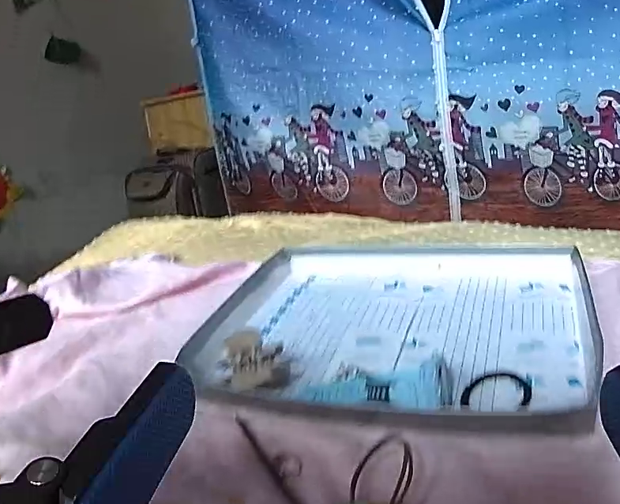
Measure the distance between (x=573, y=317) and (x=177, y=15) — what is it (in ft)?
9.757

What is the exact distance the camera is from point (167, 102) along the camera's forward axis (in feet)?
5.824

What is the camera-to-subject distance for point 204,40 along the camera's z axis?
4.547 ft

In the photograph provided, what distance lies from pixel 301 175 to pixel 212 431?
1066 mm

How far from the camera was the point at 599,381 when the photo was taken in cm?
28.8

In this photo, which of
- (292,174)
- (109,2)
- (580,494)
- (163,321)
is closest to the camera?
(580,494)

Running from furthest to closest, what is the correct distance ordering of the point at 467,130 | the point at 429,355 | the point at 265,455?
the point at 467,130 → the point at 429,355 → the point at 265,455

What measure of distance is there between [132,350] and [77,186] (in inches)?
84.47

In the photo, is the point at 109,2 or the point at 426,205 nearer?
the point at 426,205

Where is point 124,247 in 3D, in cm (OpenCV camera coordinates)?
(-32.6, -0.5, 80.6)

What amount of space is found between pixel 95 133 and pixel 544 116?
2216 millimetres

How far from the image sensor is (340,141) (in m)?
1.267

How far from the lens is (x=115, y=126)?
8.152 feet

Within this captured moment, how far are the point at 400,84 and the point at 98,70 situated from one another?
1.924 meters

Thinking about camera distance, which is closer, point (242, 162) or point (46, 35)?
point (242, 162)

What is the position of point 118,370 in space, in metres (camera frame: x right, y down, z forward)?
(-0.189, 0.114, 0.437)

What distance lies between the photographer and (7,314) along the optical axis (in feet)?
0.507

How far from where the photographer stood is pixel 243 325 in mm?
514

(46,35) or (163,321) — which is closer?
(163,321)

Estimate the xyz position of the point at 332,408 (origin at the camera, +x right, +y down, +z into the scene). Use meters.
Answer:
(0.014, 0.115, 0.344)

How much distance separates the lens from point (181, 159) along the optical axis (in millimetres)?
1649

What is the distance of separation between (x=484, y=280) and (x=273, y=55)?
101.4 centimetres

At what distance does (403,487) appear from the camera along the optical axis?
281 millimetres
